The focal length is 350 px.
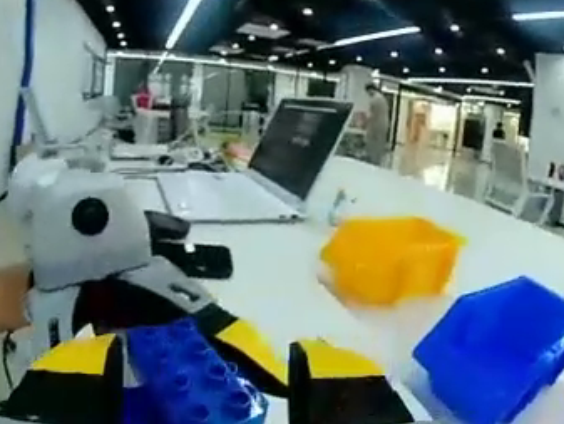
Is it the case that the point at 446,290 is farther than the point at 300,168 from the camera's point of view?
No

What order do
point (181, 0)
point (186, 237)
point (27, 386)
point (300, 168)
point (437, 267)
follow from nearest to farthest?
point (27, 386) < point (437, 267) < point (186, 237) < point (300, 168) < point (181, 0)

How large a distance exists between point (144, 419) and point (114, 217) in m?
0.126

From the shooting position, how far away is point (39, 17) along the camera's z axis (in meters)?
2.524

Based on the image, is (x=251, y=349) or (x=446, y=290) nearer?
(x=251, y=349)

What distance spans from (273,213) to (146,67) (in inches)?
210.31

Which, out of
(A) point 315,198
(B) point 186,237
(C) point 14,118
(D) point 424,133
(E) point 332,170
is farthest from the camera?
(D) point 424,133

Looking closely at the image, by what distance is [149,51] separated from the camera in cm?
496.0

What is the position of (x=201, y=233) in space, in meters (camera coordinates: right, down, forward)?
(-0.130, 0.036, 0.565)

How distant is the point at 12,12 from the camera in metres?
1.935

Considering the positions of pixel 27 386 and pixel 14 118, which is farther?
pixel 14 118

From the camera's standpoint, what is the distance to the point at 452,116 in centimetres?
469.9

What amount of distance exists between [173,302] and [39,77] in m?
3.885

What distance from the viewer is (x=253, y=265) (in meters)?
0.483

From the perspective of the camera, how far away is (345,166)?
4.972 ft

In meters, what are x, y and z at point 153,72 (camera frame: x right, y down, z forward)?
(-2.003, -2.222, 5.043)

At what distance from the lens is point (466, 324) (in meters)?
0.299

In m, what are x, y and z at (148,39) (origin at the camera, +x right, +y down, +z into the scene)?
(-2.019, -2.714, 4.768)

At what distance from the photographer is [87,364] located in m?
0.078

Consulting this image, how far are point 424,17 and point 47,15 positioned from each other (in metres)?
4.704

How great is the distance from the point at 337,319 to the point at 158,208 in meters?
0.425

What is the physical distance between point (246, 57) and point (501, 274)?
5.203 m

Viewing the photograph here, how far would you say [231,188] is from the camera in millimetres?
819
